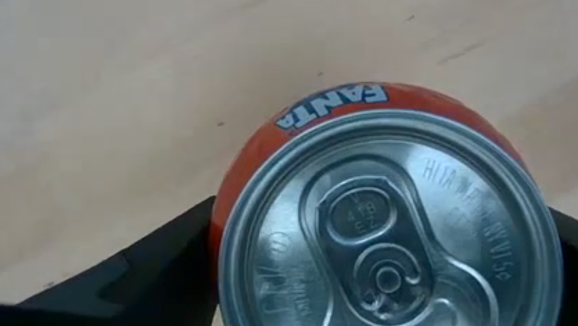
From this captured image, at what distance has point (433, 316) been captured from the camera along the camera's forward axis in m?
0.073

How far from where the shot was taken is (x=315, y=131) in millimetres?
72

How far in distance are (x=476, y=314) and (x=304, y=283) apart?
2.8cm

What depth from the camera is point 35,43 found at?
16.5 cm

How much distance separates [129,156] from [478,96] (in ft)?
0.471

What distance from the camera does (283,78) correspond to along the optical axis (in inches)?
6.91

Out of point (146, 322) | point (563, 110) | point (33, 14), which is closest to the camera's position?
point (146, 322)

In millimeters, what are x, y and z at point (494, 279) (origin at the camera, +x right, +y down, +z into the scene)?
(33, 19, 72)

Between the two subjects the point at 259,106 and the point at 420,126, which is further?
the point at 259,106

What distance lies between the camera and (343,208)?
7.3 centimetres

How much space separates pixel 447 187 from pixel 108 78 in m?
0.140

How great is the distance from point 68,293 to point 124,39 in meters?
0.127

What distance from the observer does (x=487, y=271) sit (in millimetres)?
72

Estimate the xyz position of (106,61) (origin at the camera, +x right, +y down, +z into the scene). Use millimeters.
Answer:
(-68, -38, 169)

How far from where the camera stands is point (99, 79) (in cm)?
16.9

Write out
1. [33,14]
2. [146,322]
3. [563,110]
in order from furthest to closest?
[563,110], [33,14], [146,322]

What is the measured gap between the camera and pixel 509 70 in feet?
0.601

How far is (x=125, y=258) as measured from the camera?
2.91 inches

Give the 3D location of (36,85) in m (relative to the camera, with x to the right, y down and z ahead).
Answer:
(-0.093, -0.029, 0.168)

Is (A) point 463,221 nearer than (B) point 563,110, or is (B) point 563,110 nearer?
(A) point 463,221

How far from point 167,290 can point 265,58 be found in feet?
0.381

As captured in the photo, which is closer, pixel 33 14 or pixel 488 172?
pixel 488 172
